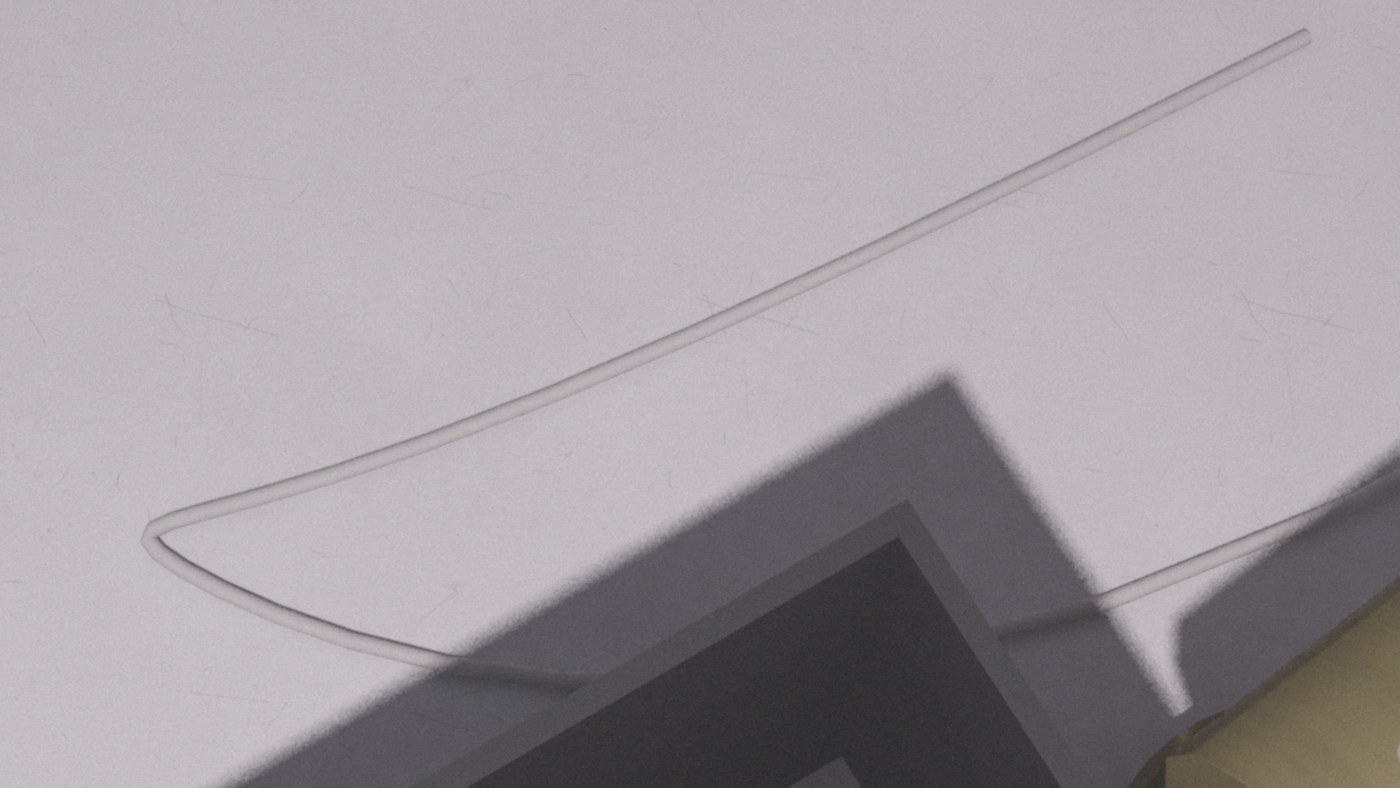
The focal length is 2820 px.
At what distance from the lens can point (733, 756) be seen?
70.3cm

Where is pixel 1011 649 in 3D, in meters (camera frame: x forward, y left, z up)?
(0.807, -0.089, -0.073)

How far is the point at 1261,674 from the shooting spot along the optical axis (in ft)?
2.640

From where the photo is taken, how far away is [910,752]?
2.290 feet

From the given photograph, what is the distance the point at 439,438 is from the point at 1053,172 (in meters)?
0.202

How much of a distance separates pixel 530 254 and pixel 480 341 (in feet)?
0.103

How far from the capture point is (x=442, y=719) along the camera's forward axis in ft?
2.620

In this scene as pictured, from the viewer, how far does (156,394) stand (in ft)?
2.725

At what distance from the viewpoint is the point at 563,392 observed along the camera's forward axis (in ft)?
2.712

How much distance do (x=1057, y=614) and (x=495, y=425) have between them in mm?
172

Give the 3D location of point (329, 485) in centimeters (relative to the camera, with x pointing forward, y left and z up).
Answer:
(82.1, 10.8, -2.7)

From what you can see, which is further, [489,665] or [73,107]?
[73,107]

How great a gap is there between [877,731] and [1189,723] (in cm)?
12.1

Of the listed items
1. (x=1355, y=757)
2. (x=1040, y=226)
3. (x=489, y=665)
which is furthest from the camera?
(x=1040, y=226)

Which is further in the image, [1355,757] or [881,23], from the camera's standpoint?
[881,23]

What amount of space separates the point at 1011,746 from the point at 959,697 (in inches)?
0.97

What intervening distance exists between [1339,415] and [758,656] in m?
0.283

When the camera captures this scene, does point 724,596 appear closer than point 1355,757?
No

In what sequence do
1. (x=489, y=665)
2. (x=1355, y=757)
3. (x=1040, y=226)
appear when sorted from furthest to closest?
(x=1040, y=226)
(x=489, y=665)
(x=1355, y=757)

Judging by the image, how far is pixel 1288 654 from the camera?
0.807m

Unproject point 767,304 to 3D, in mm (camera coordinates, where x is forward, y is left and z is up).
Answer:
(837, -20, 27)

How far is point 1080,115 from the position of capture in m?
0.863

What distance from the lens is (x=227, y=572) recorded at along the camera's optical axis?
2.666 feet
